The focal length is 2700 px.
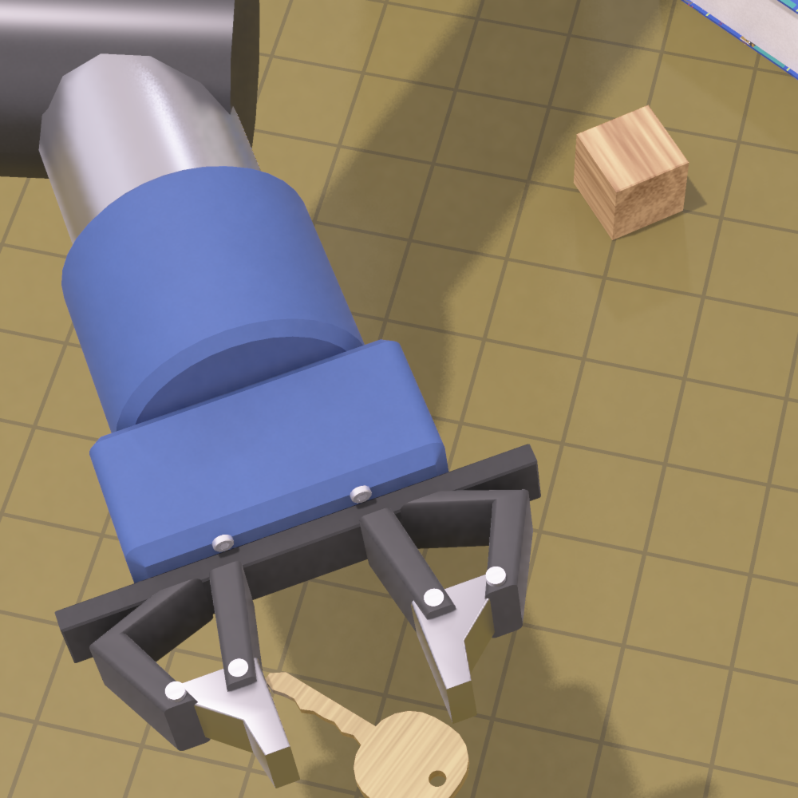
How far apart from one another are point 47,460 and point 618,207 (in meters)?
0.203

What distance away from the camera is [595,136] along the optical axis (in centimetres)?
89.3

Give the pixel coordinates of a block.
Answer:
[630,171]

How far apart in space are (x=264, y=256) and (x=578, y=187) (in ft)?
0.923

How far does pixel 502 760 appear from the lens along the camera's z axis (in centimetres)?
80.1

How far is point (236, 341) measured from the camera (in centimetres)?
63.6

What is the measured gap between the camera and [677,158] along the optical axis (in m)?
0.887

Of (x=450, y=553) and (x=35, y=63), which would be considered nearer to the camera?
(x=35, y=63)

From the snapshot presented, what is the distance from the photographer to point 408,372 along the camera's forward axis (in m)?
0.645

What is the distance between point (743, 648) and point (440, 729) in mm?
234

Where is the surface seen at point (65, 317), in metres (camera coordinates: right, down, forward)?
(-0.110, -0.027, 0.890)

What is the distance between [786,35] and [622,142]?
0.082m

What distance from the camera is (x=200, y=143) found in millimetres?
680

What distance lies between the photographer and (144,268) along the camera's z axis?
2.134 feet

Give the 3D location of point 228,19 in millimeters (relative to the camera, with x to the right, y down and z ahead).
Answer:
(-44, -98, 695)

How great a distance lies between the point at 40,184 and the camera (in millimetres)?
920

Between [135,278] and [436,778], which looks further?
[436,778]

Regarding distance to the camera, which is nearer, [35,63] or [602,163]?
[35,63]
